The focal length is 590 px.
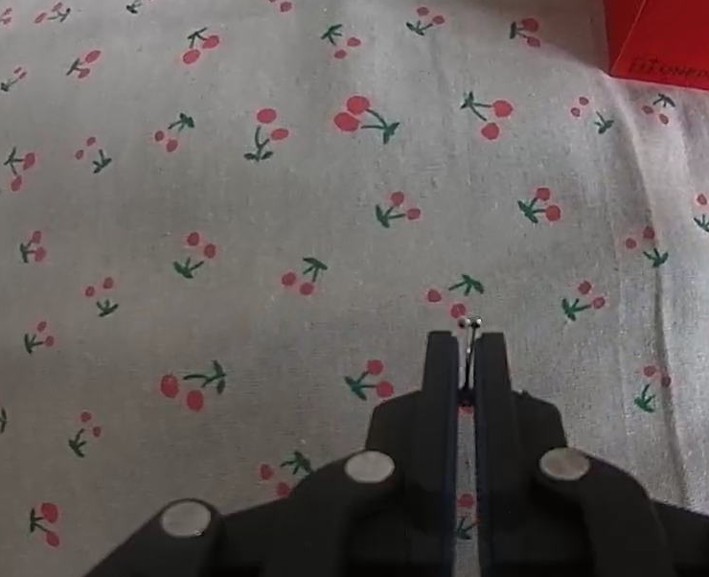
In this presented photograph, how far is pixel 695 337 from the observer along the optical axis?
0.146 metres

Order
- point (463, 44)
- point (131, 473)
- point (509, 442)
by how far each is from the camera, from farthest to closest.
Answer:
point (463, 44) > point (131, 473) > point (509, 442)

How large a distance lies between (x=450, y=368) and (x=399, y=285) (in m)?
0.052

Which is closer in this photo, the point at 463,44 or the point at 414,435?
the point at 414,435

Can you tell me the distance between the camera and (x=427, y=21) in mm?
177

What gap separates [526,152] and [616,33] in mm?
56

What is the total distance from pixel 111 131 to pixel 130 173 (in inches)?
0.74

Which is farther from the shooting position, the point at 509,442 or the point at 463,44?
the point at 463,44

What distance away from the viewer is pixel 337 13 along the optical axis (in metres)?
0.179

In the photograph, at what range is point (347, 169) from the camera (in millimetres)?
165

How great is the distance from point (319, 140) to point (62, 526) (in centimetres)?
13.9

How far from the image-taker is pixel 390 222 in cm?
16.1

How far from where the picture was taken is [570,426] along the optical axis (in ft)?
0.471

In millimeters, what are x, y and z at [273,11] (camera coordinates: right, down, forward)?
(-30, -91, 183)

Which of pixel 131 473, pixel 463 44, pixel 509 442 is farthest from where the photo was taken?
pixel 463 44

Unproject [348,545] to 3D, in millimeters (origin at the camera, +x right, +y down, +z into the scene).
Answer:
(-2, 33, 71)

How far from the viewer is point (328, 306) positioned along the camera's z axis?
0.156 metres

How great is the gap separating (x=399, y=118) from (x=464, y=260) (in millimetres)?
46

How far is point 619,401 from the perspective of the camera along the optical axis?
14.4 centimetres

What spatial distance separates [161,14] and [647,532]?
8.22 inches

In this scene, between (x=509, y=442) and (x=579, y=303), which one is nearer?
(x=509, y=442)

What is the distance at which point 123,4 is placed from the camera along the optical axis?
0.193 metres

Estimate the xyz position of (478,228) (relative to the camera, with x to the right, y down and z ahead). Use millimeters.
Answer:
(34, -16, 158)
